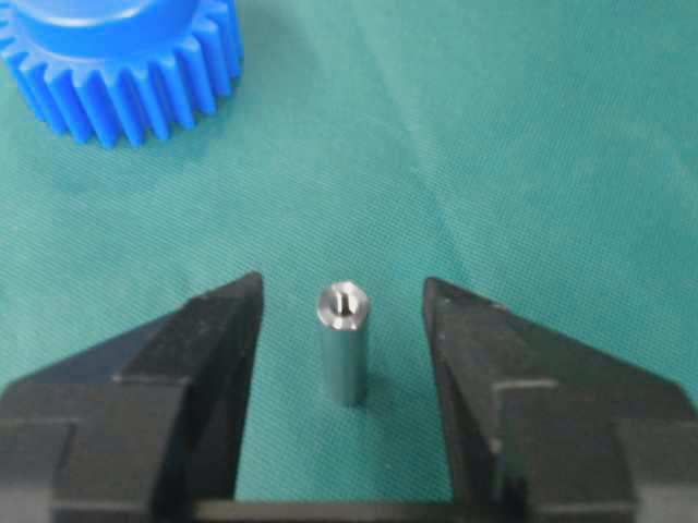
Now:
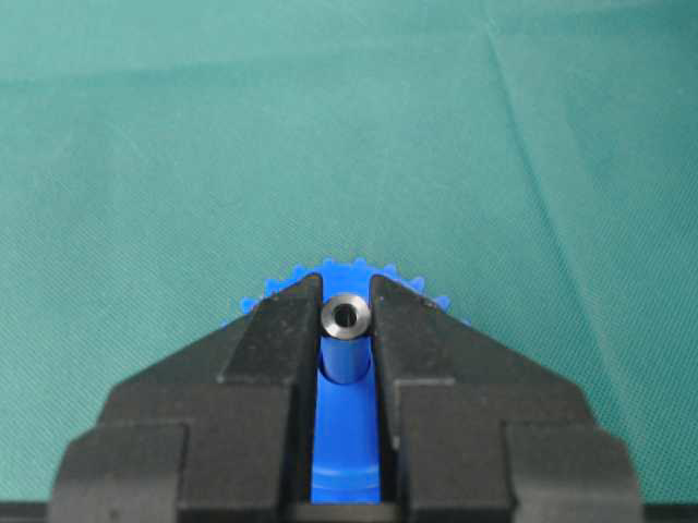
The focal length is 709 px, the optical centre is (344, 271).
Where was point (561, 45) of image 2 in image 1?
out of view
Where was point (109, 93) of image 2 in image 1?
out of view
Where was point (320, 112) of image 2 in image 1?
out of view
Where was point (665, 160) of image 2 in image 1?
out of view
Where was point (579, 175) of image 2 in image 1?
out of view
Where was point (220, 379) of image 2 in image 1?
on the gripper
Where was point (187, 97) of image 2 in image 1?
out of view
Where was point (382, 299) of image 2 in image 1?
on the gripper
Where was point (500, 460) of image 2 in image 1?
on the gripper
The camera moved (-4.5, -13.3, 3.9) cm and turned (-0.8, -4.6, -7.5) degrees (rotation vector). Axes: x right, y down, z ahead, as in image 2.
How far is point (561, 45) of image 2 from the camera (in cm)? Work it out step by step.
In image 1: out of view, so can't triangulate
Estimated depth ≈ 30.1 cm
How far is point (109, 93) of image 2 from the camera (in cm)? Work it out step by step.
In image 1: out of view, so can't triangulate
Estimated depth ≈ 29.2 cm
